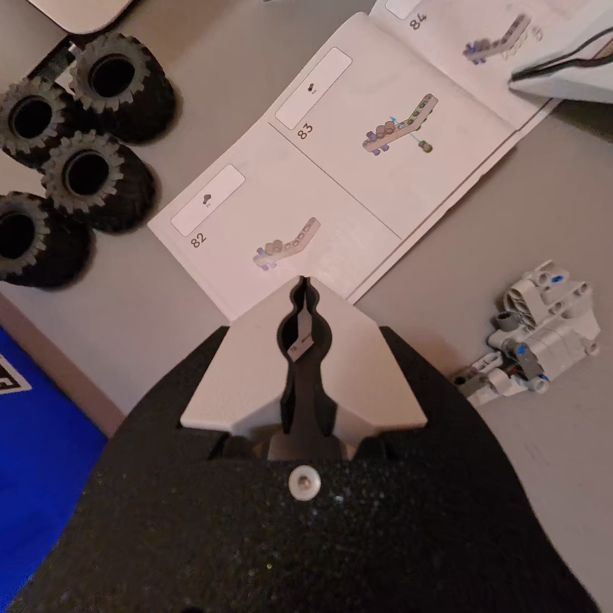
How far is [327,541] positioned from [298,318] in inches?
4.50

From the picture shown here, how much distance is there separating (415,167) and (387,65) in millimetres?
68

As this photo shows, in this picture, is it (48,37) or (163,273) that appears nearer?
(163,273)

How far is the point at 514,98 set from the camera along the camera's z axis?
152 mm

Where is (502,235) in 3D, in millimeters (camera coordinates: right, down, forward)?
(112, -41, 147)

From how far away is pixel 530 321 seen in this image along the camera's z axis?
0.126m

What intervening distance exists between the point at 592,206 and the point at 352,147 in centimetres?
14.0

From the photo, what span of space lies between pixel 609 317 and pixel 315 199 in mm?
174

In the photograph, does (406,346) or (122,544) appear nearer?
(122,544)

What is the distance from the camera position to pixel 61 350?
0.165m

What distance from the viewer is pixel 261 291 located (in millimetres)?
157

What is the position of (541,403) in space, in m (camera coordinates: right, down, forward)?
(0.125, 0.051, 0.136)

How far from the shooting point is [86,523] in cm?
4.8

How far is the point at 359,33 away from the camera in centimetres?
16.4

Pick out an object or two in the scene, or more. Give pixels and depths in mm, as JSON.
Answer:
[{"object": "partly built grey lego assembly", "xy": [544, 338], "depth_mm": 126}, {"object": "blue mat", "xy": [40, 448], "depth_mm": 123}, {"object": "open instruction booklet", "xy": [331, 185], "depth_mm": 158}]

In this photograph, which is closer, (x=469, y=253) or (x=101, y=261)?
(x=469, y=253)

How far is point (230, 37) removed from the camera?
0.179 m

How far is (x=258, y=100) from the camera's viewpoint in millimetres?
172
